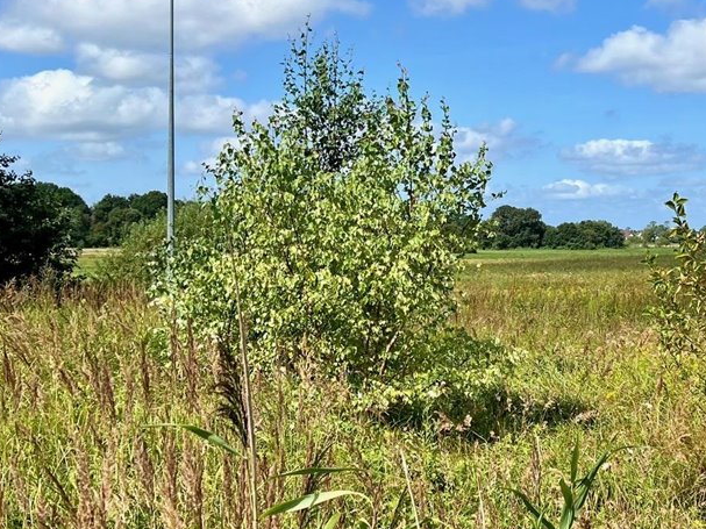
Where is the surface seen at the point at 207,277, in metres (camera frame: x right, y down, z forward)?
(-1.05, 0.09, 6.89)

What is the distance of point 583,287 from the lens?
18.2 m

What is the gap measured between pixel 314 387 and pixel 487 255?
4646 centimetres

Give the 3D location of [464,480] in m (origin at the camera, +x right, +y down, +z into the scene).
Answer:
(0.63, 1.21, 4.95)

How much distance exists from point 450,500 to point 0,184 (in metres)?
19.7

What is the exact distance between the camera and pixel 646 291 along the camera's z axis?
15459mm

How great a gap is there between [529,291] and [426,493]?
15.8 metres

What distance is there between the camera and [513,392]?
750 cm

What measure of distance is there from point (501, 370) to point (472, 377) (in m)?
0.41

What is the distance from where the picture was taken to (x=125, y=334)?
815 cm

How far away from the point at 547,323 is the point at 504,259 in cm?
3557

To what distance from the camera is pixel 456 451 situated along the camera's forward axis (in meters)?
5.98

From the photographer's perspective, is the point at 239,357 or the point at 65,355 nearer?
the point at 239,357

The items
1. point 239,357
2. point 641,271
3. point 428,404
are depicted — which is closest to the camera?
point 239,357

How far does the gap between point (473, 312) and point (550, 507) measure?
991cm

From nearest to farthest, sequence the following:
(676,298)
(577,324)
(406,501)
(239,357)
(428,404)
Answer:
(239,357), (406,501), (676,298), (428,404), (577,324)

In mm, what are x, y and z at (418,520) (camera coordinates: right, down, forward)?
(138, 527, 1841)

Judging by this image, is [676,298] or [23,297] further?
[23,297]

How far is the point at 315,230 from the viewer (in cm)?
674

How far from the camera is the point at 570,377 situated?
27.5ft

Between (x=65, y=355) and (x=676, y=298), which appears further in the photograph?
(x=65, y=355)

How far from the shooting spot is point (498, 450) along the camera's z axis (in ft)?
17.4

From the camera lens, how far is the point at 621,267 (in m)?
33.1
